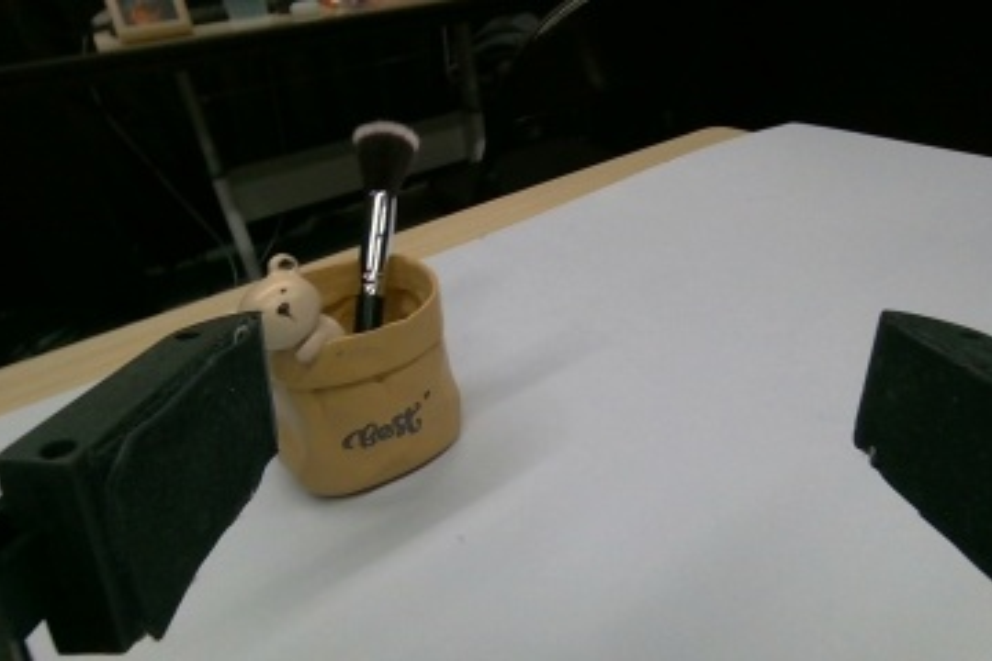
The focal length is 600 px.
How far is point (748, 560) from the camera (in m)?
0.212
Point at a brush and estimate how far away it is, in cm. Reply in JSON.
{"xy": [384, 139], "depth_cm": 26.2}
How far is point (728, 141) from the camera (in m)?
0.595
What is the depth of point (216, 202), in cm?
163.0
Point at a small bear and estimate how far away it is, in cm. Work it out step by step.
Pixel: (282, 296)
Edges: (264, 279), (317, 354)
Size in the image = √((317 − 264)² + (354 − 279)²) = 92 px
Real size ≈ 3.1 cm
Distance = focal length × real size / size in the image = 600 × 3.1 / 92 = 20.2 cm
